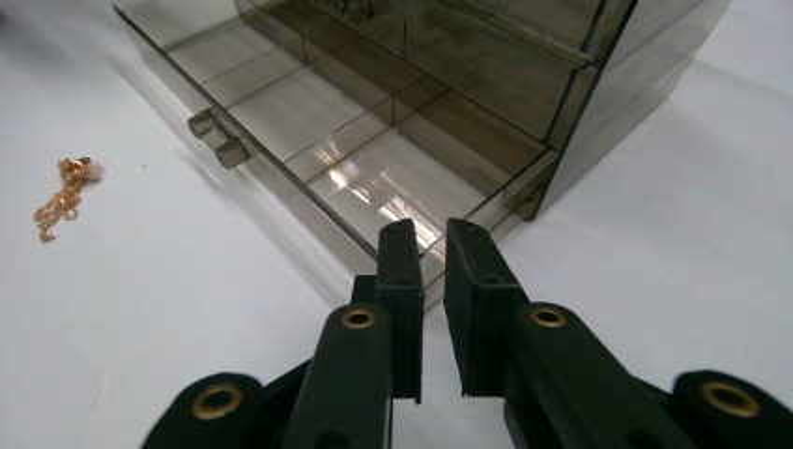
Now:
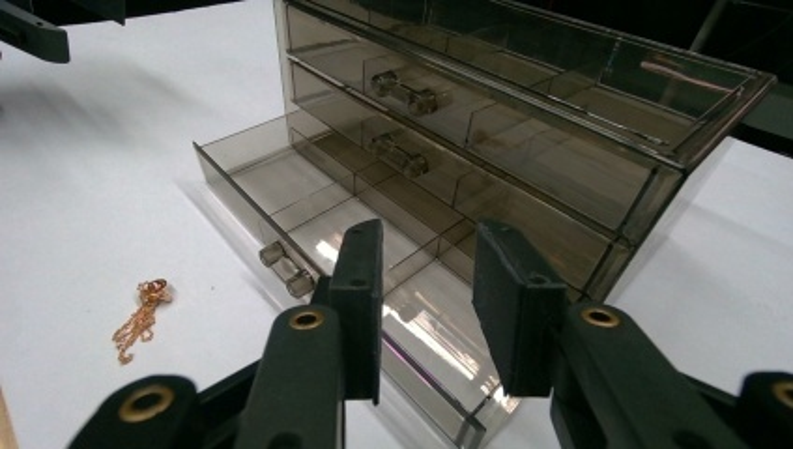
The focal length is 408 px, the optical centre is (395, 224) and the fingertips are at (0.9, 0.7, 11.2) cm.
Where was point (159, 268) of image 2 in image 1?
[85, 145]
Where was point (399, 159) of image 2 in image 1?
[338, 1]
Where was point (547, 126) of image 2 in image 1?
out of view
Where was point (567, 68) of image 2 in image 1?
out of view
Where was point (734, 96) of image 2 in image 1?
out of view
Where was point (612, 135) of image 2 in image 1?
out of view
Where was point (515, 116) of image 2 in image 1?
out of view
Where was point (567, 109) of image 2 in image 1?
out of view
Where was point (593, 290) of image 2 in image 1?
[556, 139]
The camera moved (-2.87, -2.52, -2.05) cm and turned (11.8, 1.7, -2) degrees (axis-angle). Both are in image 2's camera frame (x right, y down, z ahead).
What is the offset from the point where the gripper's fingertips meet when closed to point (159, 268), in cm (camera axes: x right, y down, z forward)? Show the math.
In image 1: (85, 145)
Lens distortion: small
Without the rotation = (85, 145) rotated by (-11.8, -1.7, 2) degrees = (74, 218)
Disparity in x = 74 − 159 = -85 px
Pixels from centre = 74 − 395 = -321 px
Depth = (focal length × move right − pixels from centre × move ahead) / disparity = (408 × (-2.87) − (-321) × (-2.05)) / (-85) = (-1170.96 − 658.05) / (-85) = -1829.01 / (-85) = 21.5 cm
Right of the camera = (x − centre x) × depth / focal length = (159 − 395) × 21.5 / 408 = -12.4 cm
Down from the camera = (y − centre y) × depth / focal length = (268 − 224) × 21.5 / 408 = 2.3 cm
From the fingertips = (right, down, depth) − fingertips = (-12.4, 2.3, 21.5) − (0.9, 0.7, 11.2) = (-13.3, 1.6, 10.3) cm
Would closing now pinch that exact spot? no
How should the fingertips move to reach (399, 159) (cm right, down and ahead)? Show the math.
In image 1: (338, 1)
Lens distortion: small
Without the rotation = (338, 1) rotated by (-11.8, -1.7, 2) degrees = (337, 98)
Disparity in x = 337 − 399 = -62 px
Pixels from centre = 337 − 395 = -58 px
Depth = (focal length × move right − pixels from centre × move ahead) / disparity = (408 × (-2.87) − (-58) × (-2.05)) / (-62) = (-1170.96 − 118.9) / (-62) = -1289.86 / (-62) = 20.8 cm
Right of the camera = (x − centre x) × depth / focal length = (399 − 395) × 20.8 / 408 = 0.2 cm
Down from the camera = (y − centre y) × depth / focal length = (159 − 224) × 20.8 / 408 = -3.3 cm
From the fingertips = (right, down, depth) − fingertips = (0.2, -3.3, 20.8) − (0.9, 0.7, 11.2) = (-0.7, -4.0, 9.6) cm
Would closing now pinch that exact spot? no
